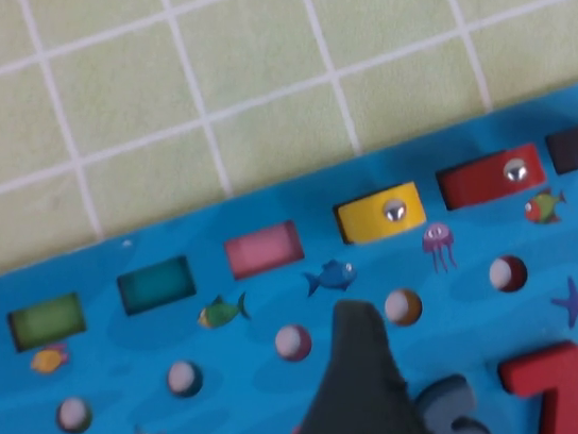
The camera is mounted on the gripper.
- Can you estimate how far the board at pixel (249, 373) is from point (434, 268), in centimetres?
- About 7.2 centimetres.
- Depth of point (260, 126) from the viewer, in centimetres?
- The depth is 23.1 centimetres.
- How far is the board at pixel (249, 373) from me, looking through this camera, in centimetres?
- Looks like 21.9 centimetres.
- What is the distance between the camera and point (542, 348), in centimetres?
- Roughly 21.8 centimetres from the viewpoint.
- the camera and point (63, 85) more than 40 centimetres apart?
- No.
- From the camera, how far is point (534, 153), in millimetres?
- It's 189 millimetres away.
